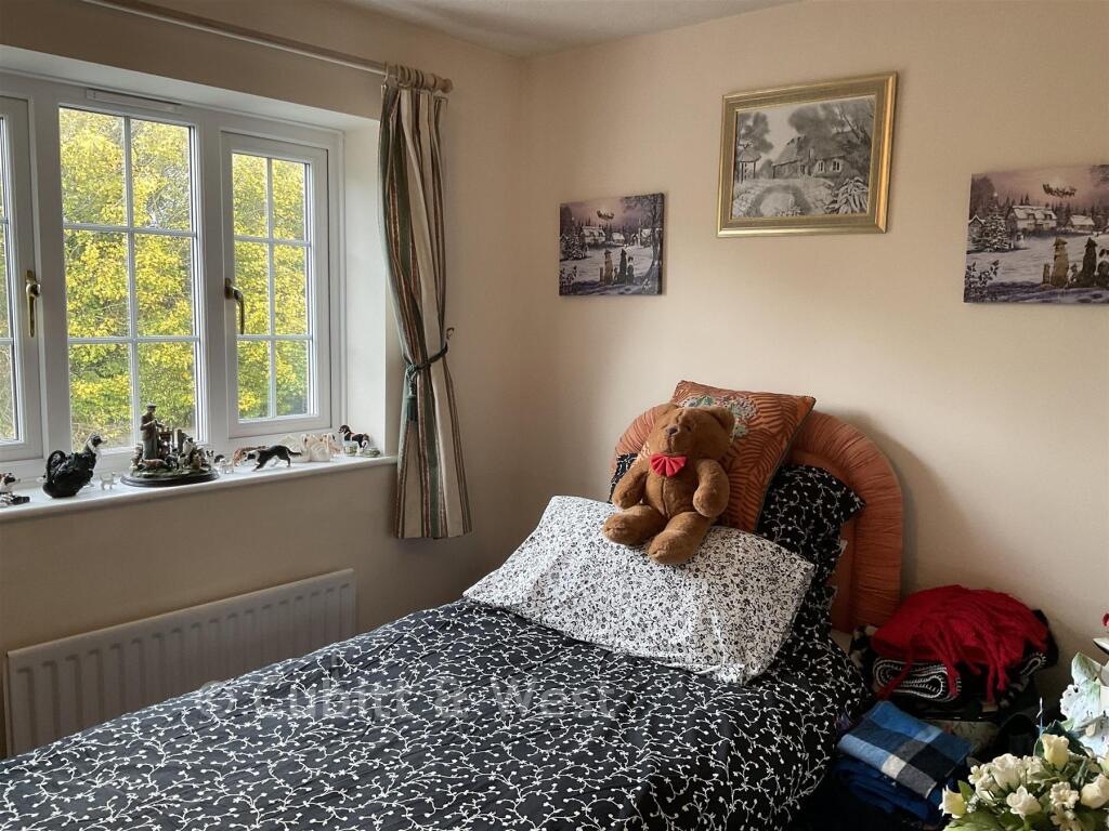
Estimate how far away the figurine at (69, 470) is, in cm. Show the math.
Opposite edges: (100, 436), (47, 494)
True size ~ 19.1 cm
Size in pixels = sqrt((100 - 47)**2 + (494 - 436)**2) = 79 px
Focal length ~ 930 px
Distance = focal length * true size / size in pixels = 930 * 19.1 / 79 = 224.8 cm
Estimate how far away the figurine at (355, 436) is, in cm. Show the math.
Opposite edges: (338, 429), (369, 444)
True size ~ 10.6 cm
Size in pixels = sqrt((369 - 338)**2 + (444 - 429)**2) = 34 px
Distance = focal length * true size / size in pixels = 930 * 10.6 / 34 = 289.9 cm
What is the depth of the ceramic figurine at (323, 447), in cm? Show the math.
Opposite edges: (299, 449), (340, 449)
True size ~ 12.1 cm
Size in pixels = 340 - 299 = 41 px
Distance = focal length * true size / size in pixels = 930 * 12.1 / 41 = 274.5 cm
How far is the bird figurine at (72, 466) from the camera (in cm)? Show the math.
Opposite edges: (100, 436), (46, 494)
True size ~ 19.1 cm
Size in pixels = sqrt((100 - 46)**2 + (494 - 436)**2) = 79 px
Distance = focal length * true size / size in pixels = 930 * 19.1 / 79 = 224.8 cm
